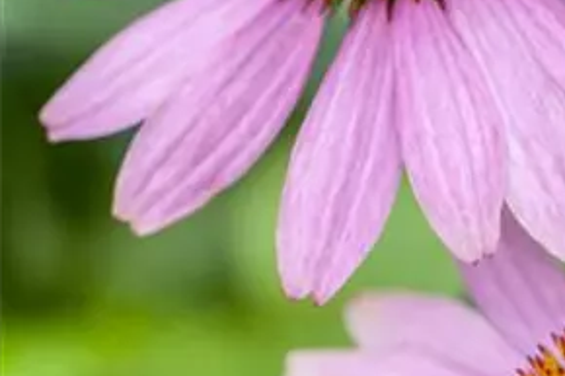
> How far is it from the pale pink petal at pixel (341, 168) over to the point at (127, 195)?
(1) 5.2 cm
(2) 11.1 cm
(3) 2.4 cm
(3) 2.4 cm
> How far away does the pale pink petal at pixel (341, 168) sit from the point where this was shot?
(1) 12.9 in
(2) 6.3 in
(1) 12.9 in
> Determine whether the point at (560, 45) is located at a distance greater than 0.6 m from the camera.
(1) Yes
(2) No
(2) No
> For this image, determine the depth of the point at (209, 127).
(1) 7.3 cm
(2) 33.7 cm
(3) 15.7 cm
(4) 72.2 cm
(2) 33.7 cm
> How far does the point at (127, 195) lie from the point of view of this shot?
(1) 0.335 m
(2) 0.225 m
(1) 0.335 m
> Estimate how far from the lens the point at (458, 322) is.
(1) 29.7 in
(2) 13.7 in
(2) 13.7 in
